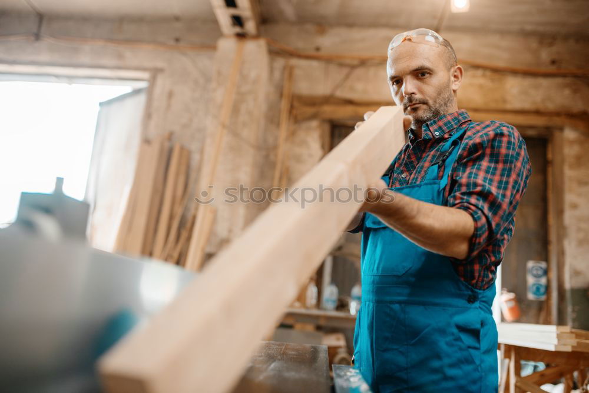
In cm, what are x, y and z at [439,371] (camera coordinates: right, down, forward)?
(40, 49, 116)

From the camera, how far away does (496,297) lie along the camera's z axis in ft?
14.6

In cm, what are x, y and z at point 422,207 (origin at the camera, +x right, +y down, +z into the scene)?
(29, 3, 96)

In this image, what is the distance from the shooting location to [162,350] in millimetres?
410

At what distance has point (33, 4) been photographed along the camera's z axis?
5121 millimetres

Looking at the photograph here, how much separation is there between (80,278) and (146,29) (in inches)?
207

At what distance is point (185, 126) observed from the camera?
4836 millimetres

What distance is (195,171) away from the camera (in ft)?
15.3

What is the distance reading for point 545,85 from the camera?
15.1 ft

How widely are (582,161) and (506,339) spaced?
2.70 m

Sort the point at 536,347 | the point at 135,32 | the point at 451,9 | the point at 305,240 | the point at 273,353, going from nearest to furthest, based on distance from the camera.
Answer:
the point at 305,240 → the point at 273,353 → the point at 536,347 → the point at 451,9 → the point at 135,32

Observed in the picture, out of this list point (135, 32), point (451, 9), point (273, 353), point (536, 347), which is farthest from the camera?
point (135, 32)

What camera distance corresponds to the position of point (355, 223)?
155cm

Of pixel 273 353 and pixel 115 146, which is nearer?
pixel 273 353

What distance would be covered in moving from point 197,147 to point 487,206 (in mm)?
4057

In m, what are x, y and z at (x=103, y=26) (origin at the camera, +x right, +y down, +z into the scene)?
(-2.39, -2.13, 5.23)

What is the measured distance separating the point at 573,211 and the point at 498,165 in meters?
3.99

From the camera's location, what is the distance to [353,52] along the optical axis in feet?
15.8

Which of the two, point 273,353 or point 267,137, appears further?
point 267,137

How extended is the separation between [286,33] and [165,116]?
1719mm

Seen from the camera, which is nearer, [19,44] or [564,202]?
[564,202]

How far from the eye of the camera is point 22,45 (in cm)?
524

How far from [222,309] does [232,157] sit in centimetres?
397
